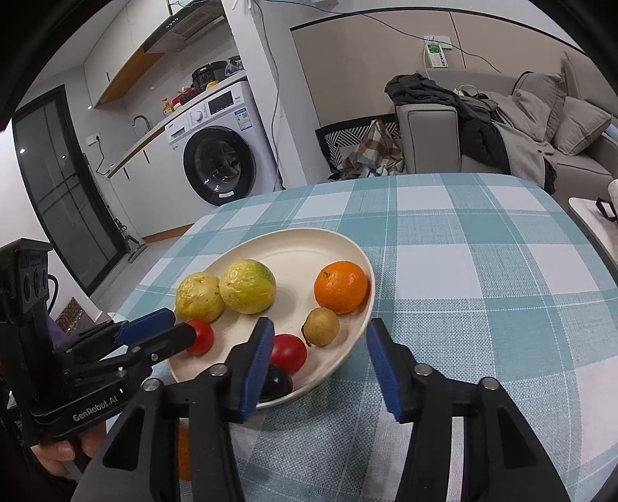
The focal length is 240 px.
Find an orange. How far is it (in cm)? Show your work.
Pixel: (340, 286)
Edge pixels: (318, 276), (364, 297)
Size in pixels = sqrt((364 - 318)^2 + (297 - 276)^2) = 51 px
Physical size ≈ 3.7 cm
Depth = focal length * physical size / size in pixels = 240 * 3.7 / 51 = 17.4 cm
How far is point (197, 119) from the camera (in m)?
0.916
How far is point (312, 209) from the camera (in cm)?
34.9
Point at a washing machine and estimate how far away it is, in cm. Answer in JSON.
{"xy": [230, 177], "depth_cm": 124.3}
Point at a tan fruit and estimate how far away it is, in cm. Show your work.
Pixel: (320, 328)
Edge pixels: (313, 344), (330, 310)
Size in pixels = sqrt((330 - 313)^2 + (344 - 310)^2) = 38 px
Physical size ≈ 2.6 cm
Depth = focal length * physical size / size in pixels = 240 * 2.6 / 38 = 16.4 cm
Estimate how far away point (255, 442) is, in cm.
12.1
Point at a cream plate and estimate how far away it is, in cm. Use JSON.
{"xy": [294, 255], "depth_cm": 25.1}
